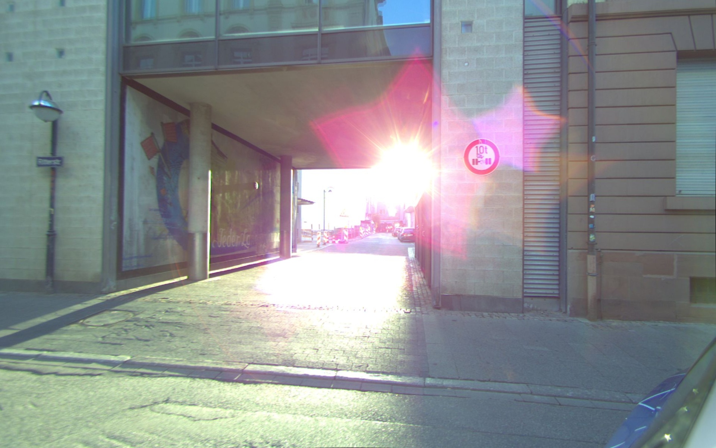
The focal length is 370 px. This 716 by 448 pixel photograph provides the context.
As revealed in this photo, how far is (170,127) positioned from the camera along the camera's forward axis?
896cm

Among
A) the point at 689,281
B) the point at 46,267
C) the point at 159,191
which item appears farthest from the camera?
the point at 159,191

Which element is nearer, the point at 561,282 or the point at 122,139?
the point at 561,282

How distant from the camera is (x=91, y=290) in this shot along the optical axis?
23.4ft

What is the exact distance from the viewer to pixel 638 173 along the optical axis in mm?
5732

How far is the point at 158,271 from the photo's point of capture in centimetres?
854

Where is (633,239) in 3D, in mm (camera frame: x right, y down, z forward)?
(4337, 286, 5728)

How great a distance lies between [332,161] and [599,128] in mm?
12748

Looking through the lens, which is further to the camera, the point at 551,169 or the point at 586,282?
the point at 551,169

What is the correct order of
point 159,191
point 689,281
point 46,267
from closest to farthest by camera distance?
1. point 689,281
2. point 46,267
3. point 159,191

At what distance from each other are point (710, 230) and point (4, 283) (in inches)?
495

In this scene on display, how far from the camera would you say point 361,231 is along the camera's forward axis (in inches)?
1859

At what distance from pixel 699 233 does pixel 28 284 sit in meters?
11.8

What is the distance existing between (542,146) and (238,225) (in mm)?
9610

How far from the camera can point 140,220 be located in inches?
314

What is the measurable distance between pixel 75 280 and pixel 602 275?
938 cm

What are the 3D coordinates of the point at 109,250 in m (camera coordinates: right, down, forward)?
(-4.71, 0.57, 7.15)

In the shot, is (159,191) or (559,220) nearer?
(559,220)

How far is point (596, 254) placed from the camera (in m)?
5.60

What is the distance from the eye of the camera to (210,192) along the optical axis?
932 centimetres

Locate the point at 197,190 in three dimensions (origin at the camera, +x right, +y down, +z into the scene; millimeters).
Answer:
(-3812, -676, 9065)

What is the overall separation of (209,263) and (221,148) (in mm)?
3405

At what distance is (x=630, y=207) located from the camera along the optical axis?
5767 millimetres
